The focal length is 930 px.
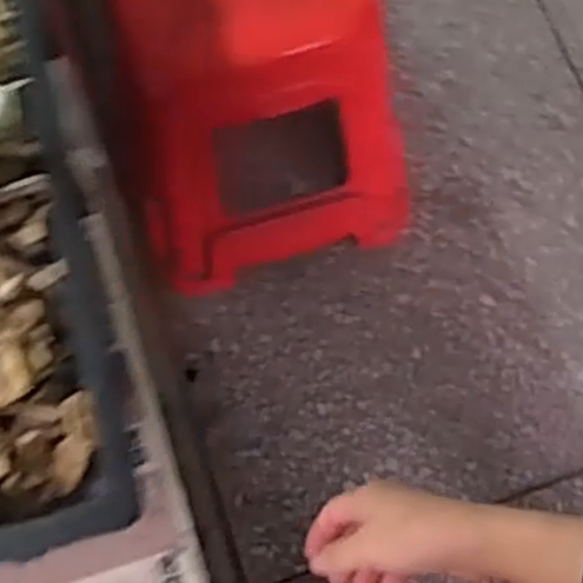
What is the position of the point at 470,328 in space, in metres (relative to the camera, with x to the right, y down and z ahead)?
(0.303, 0.063, 1.551)

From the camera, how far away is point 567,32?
5.764ft

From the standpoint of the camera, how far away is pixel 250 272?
1635 mm

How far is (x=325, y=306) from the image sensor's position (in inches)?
62.32

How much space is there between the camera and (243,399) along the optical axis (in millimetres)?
1524

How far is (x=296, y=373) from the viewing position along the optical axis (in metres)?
1.542

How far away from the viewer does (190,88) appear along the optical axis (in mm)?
1153

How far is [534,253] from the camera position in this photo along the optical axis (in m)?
1.602

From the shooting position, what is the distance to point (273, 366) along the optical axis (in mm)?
1543

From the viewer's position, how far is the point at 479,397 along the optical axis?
59.19 inches

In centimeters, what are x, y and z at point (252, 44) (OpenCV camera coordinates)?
(-4.5, -30.0, 116.0)

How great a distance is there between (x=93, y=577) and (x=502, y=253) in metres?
1.103

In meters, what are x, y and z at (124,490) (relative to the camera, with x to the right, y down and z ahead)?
(-0.091, 0.109, 0.508)

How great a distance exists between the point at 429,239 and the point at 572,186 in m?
0.280
